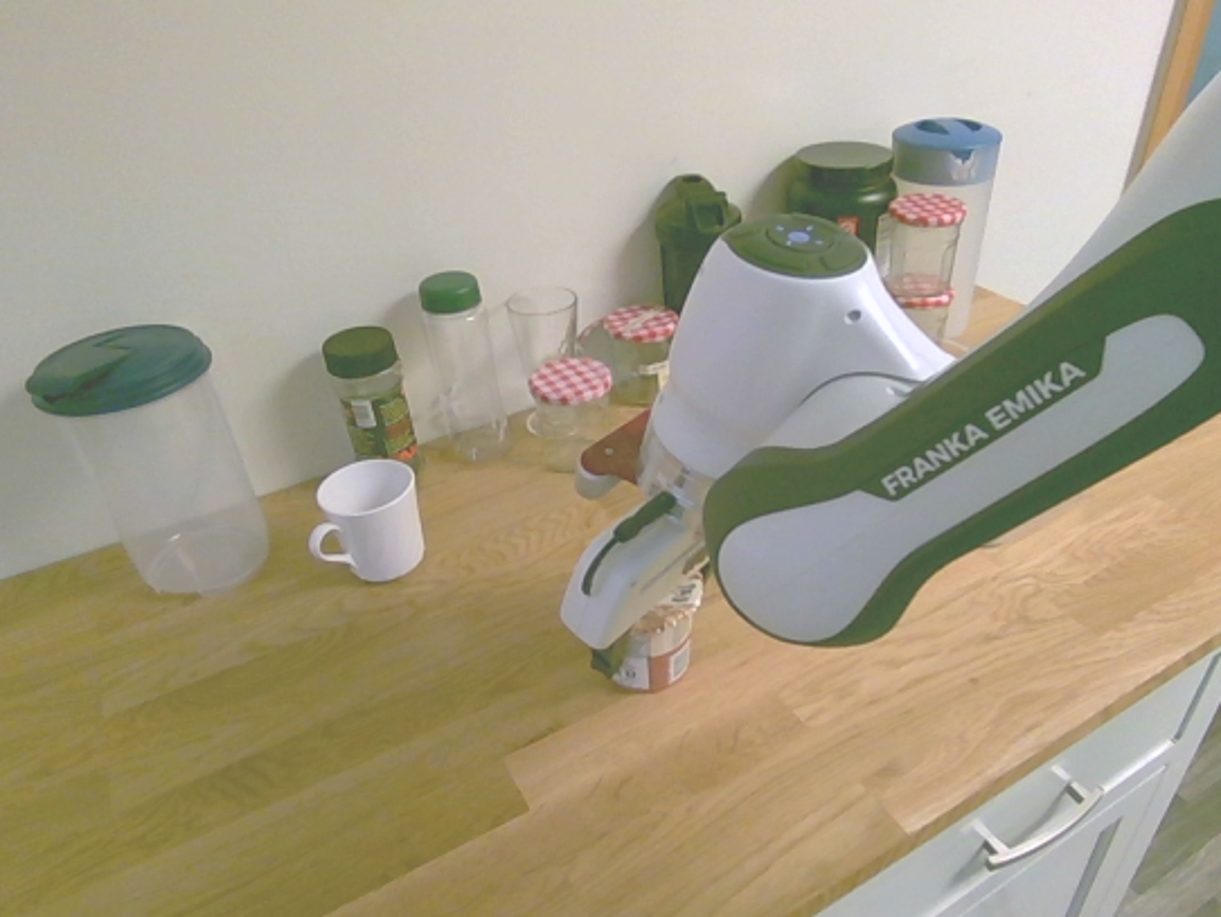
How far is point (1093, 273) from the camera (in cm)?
28.2
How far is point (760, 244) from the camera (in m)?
0.420
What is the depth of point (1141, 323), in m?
0.274
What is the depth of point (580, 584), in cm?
52.0
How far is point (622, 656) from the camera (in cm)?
62.4
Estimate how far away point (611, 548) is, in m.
0.490
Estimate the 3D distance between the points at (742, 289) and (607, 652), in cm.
29.8
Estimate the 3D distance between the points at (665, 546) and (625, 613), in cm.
5.0
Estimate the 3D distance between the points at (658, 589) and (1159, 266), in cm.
34.8
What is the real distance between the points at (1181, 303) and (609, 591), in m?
0.321
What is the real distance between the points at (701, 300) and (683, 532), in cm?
14.7
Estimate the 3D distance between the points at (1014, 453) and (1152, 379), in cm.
4.8
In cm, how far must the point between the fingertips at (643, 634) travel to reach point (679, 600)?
4.1
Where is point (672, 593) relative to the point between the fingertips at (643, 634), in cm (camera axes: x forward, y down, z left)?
1.9, -2.9, -2.3
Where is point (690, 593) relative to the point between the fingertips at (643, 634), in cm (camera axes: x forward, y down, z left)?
0.4, -3.1, -3.6
